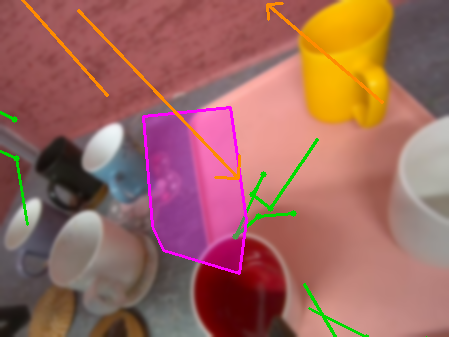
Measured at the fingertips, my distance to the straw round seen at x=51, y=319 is 398 mm.
